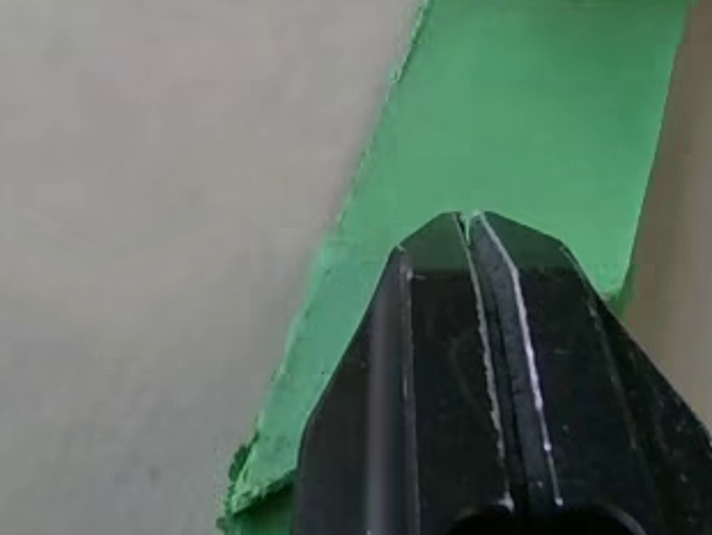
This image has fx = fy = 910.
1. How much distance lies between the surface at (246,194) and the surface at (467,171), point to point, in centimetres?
2.9 centimetres
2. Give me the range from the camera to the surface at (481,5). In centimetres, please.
12.9 centimetres
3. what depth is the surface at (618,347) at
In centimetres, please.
7.2 centimetres
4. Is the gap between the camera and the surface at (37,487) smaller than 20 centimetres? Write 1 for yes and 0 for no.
1
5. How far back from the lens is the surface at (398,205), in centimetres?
11.5 centimetres
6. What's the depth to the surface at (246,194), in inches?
4.7 inches
